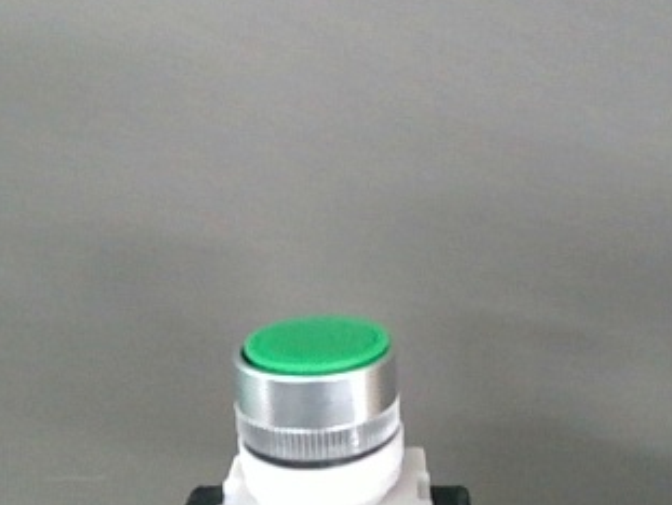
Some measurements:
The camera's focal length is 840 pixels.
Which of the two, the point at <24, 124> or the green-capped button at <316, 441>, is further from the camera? The point at <24, 124>
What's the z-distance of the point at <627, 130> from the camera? 20.3 cm
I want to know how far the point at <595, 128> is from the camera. 20.4 cm
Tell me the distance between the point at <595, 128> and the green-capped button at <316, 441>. 11.5 cm
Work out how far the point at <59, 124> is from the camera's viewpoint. 22.9 cm
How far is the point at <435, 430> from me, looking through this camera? 23.3 cm
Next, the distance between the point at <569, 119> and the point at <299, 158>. 6.9 cm
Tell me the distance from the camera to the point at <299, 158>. 22.0 cm
